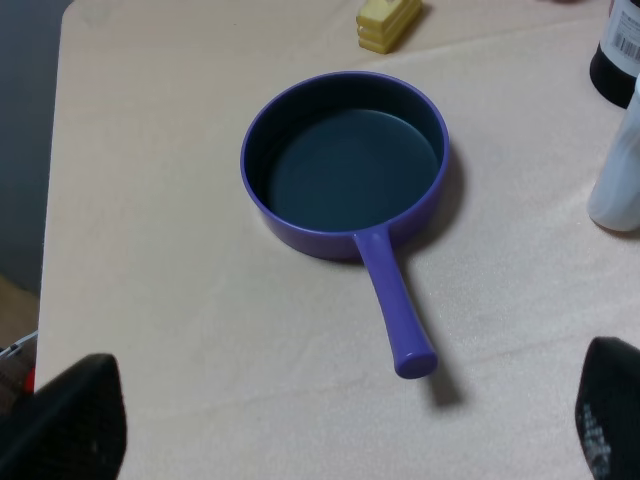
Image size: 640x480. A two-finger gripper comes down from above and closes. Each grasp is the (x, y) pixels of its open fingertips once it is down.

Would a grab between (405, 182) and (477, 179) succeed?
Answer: Yes

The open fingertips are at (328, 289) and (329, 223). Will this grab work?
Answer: Yes

